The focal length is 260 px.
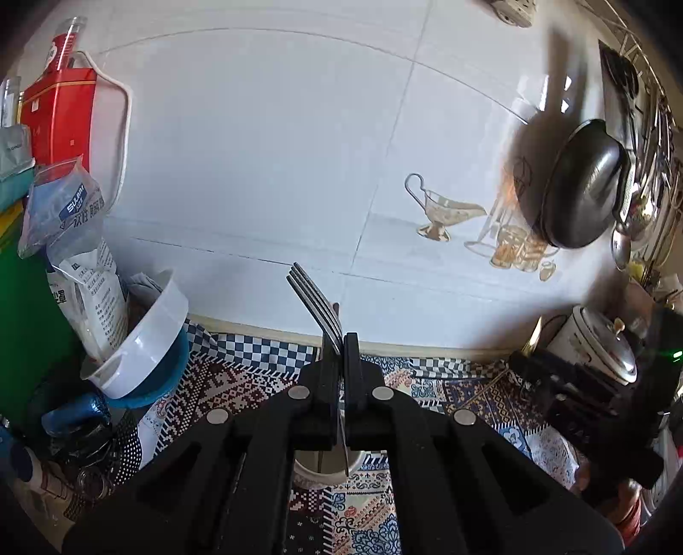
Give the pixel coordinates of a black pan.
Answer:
[585,188]

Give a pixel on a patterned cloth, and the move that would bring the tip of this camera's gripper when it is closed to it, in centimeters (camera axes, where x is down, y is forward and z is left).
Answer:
(448, 397), offset (19.2, 29.3, -19.9)

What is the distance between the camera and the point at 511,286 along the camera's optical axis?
406 millimetres

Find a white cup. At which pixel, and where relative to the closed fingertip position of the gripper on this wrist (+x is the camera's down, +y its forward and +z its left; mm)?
(328,467), offset (163, 87, 14)

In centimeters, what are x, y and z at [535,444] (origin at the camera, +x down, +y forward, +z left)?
(34.1, 33.6, -39.0)

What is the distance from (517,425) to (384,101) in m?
0.597

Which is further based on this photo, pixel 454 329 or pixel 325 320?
pixel 454 329

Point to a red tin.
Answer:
[59,115]

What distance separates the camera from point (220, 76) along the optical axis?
205 mm

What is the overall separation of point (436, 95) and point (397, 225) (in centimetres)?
17.4

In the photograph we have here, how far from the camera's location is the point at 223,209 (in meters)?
0.297

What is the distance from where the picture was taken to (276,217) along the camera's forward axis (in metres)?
0.310

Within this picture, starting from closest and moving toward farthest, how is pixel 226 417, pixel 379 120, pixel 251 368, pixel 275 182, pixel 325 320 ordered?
pixel 226 417 < pixel 325 320 < pixel 379 120 < pixel 275 182 < pixel 251 368

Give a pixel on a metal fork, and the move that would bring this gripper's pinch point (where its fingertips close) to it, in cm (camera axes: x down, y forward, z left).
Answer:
(317,301), offset (-2.2, 0.2, 1.2)

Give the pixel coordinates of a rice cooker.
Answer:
(598, 346)

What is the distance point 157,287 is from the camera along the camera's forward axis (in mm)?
251

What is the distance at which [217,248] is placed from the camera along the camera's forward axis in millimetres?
325

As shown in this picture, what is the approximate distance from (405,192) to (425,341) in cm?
28.4

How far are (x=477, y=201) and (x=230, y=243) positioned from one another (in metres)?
0.338

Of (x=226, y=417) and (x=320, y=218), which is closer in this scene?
(x=226, y=417)

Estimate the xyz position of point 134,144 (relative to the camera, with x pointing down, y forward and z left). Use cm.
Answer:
(-16.9, 22.7, 26.9)

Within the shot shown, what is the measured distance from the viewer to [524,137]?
10.23 inches

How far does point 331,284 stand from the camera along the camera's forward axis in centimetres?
37.3
